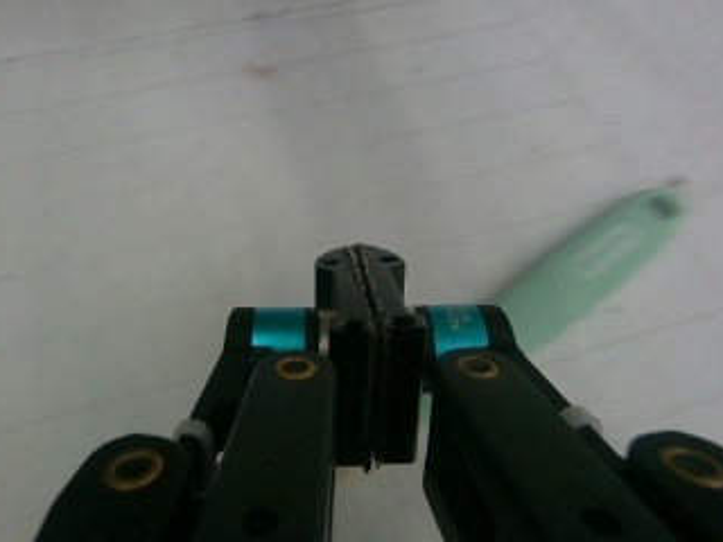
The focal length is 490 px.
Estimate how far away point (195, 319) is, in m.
0.13
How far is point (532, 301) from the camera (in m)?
0.13
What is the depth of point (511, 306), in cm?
13.0
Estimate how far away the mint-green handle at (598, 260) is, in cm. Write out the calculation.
True size: about 1.9 cm
Edges: (576, 230), (618, 286)
Apparent size = sqrt((618 - 576)^2 + (286 - 230)^2) = 70 px
Distance from the camera = focal length * true size / apparent size = 490 * 1.9 / 70 = 13.3 cm
